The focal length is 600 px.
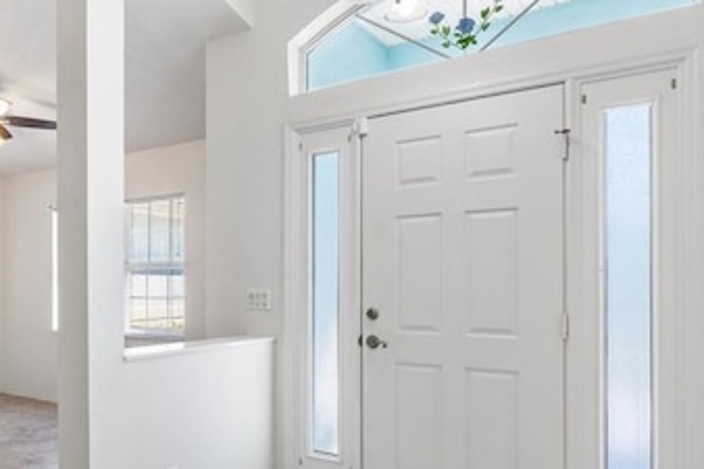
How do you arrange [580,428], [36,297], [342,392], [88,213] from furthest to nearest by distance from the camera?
[36,297]
[342,392]
[580,428]
[88,213]

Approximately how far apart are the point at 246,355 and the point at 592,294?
166cm

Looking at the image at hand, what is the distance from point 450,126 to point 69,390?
2.15m

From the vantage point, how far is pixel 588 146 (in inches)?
112

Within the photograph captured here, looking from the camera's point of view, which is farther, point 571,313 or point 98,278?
point 571,313

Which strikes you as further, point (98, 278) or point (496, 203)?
point (496, 203)

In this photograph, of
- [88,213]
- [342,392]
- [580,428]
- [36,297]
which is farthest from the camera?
[36,297]

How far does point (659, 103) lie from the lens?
9.03 ft

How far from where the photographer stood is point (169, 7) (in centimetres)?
346

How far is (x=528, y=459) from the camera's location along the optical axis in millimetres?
2838

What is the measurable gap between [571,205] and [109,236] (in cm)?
198

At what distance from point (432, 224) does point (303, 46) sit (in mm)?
1323

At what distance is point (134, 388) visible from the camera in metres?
2.47

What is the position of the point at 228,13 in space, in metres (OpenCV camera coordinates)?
(-0.74, -1.26, 3.55)

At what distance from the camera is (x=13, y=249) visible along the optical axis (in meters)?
6.67

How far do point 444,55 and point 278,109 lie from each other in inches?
36.4

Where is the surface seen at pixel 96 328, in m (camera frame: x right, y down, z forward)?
(-1.03, 0.38, 2.29)

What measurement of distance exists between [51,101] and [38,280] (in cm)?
246

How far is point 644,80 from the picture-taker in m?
2.78

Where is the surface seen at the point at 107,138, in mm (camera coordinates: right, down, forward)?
(-1019, -399, 2416)

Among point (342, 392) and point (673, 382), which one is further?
point (342, 392)

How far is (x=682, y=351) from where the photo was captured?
260 centimetres

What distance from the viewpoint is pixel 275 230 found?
11.2 ft
